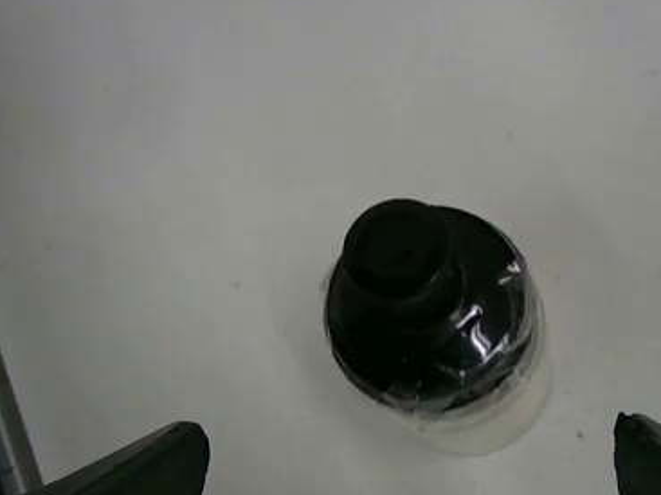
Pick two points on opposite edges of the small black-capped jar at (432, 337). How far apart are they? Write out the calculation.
Physical size ≈ 5.3 cm
Edges: (385, 407), (504, 235)
Size in the image = sqrt((504 - 385)^2 + (407 - 235)^2) = 209 px
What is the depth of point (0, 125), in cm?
36.0
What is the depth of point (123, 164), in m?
0.342
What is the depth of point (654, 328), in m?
0.281
